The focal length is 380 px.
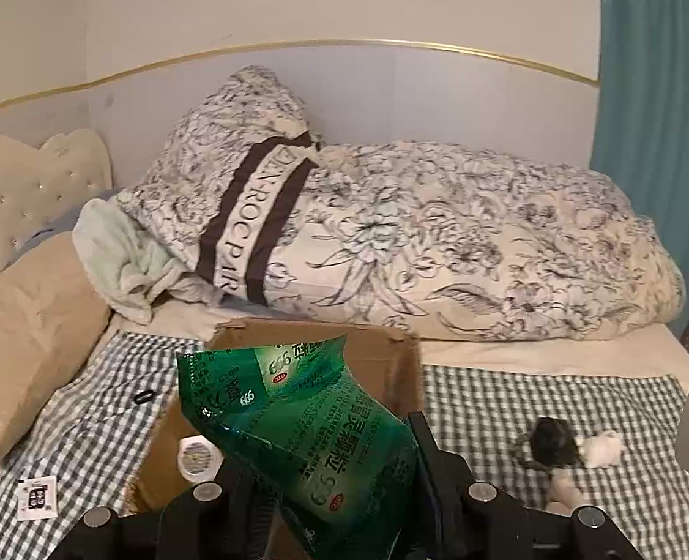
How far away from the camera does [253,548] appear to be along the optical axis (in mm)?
63

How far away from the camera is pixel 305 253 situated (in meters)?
0.597

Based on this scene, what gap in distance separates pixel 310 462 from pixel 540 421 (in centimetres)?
46.3

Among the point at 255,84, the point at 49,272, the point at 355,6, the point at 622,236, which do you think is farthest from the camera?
the point at 355,6

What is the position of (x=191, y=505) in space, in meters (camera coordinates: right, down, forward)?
(-0.033, 0.047, 0.065)

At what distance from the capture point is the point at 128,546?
0.178 ft

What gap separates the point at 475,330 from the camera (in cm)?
60.2

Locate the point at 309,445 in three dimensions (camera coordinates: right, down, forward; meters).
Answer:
(-0.008, 0.037, 0.079)

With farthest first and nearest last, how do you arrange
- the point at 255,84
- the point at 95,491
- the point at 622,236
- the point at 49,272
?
1. the point at 255,84
2. the point at 622,236
3. the point at 49,272
4. the point at 95,491

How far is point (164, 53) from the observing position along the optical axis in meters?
1.190

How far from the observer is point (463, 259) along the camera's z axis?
0.610 metres

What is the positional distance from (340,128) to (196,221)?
2.581 ft

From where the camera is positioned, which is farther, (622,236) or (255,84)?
(255,84)

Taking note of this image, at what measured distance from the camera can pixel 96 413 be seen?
1.458 ft

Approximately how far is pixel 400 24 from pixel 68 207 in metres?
1.387

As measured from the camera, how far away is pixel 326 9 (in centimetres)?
104.9

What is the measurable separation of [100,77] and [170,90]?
1.455 ft

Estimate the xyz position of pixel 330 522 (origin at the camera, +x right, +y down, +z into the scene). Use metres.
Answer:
(-0.003, 0.053, 0.071)

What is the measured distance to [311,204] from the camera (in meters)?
0.627

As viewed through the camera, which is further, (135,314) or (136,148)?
(136,148)

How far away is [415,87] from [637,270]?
2.867 ft

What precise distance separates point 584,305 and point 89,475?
32.99 inches

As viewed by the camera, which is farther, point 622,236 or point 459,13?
point 459,13
